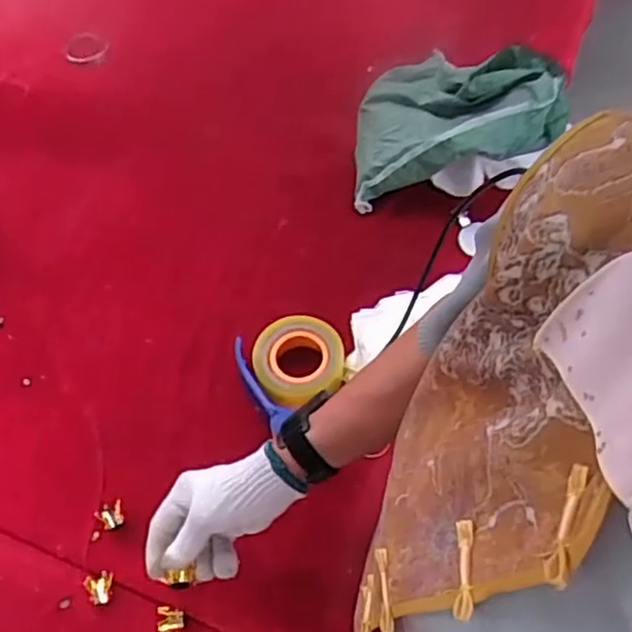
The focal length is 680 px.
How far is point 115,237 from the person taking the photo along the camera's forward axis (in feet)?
3.170

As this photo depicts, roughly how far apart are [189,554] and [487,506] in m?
0.391

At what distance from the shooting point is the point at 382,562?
0.400 metres

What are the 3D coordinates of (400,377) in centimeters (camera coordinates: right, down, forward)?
(7.2, 5.3, 57.5)

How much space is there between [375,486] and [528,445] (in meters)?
0.485

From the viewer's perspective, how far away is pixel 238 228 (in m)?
0.982

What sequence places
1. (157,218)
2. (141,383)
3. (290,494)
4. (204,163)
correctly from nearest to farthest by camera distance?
(290,494) < (141,383) < (157,218) < (204,163)

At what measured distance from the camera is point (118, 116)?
3.530 feet

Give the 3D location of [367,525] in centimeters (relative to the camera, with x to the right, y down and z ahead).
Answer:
(5.7, 23.1, 74.6)

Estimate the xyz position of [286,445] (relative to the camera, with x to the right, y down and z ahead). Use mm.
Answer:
(-27, 118, 614)

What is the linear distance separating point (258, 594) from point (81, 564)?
202 millimetres

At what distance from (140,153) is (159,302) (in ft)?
0.969

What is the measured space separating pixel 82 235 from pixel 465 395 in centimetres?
75.4

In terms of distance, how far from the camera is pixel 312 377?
2.658ft

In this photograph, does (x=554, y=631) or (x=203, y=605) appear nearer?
(x=554, y=631)

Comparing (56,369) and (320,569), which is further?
(56,369)

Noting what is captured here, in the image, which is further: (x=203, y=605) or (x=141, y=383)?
(x=141, y=383)

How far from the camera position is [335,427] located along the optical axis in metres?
0.602

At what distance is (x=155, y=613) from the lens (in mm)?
712

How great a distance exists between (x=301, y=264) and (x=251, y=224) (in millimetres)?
110

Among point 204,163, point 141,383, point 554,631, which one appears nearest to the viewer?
point 554,631

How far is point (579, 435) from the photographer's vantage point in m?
0.270

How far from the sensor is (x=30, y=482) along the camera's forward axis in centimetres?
80.4
